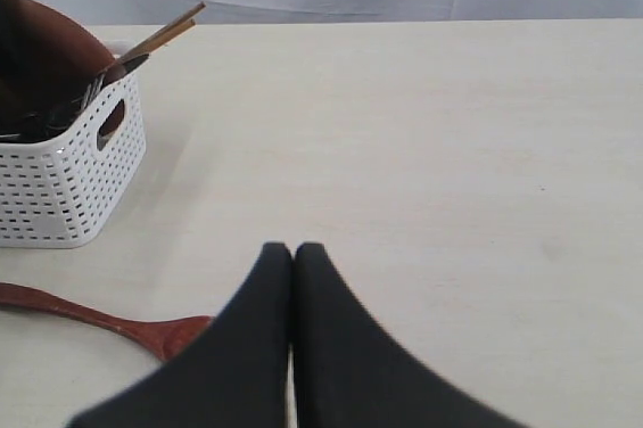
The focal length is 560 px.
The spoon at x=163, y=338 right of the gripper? no
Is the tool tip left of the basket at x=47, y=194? no
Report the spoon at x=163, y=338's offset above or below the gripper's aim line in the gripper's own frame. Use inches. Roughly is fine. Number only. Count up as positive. -5
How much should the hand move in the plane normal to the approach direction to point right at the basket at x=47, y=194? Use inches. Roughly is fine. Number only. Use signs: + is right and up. -6, -3
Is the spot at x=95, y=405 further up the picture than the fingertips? no
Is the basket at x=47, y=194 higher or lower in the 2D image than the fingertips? higher
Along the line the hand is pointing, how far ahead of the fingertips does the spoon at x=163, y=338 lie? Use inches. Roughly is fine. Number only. 6
